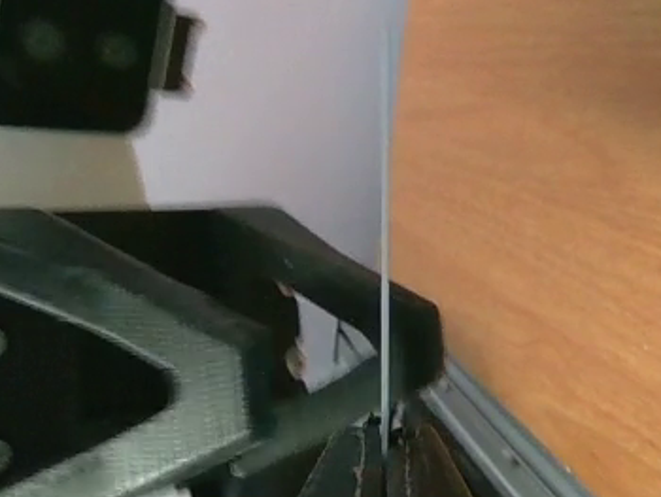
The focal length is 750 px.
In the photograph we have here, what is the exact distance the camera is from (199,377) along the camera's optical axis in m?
0.110

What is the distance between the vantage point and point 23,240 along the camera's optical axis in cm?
13.5

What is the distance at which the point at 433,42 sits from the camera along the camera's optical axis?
0.530 m

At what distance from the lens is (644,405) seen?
289mm

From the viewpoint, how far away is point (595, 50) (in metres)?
0.328

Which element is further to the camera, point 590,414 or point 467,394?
point 467,394

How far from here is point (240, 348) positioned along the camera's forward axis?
10.6 cm

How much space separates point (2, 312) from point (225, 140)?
538mm

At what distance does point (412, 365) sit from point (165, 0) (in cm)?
10.9

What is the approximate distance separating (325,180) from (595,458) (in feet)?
1.392

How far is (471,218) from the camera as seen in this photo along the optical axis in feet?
1.495

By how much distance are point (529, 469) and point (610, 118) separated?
19.0 centimetres

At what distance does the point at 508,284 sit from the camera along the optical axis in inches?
15.95

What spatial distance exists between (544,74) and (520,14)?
5.1 cm

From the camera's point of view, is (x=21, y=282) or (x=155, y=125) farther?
(x=155, y=125)

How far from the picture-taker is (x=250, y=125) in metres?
0.670

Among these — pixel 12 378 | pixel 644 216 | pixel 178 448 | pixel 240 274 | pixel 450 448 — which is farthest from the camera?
pixel 450 448

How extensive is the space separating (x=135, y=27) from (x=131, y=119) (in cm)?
2.3

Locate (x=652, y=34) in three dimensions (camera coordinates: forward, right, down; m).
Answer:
(0.289, 0.131, -0.087)

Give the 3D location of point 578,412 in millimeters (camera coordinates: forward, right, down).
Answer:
(335, 113, 75)

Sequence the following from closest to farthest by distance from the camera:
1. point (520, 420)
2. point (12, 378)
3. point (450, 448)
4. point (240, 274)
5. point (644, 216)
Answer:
point (12, 378) < point (240, 274) < point (644, 216) < point (520, 420) < point (450, 448)

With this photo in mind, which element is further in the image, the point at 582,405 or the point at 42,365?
the point at 582,405

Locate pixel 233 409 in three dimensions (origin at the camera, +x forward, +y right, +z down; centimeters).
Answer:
(10.7, -1.4, 2.2)
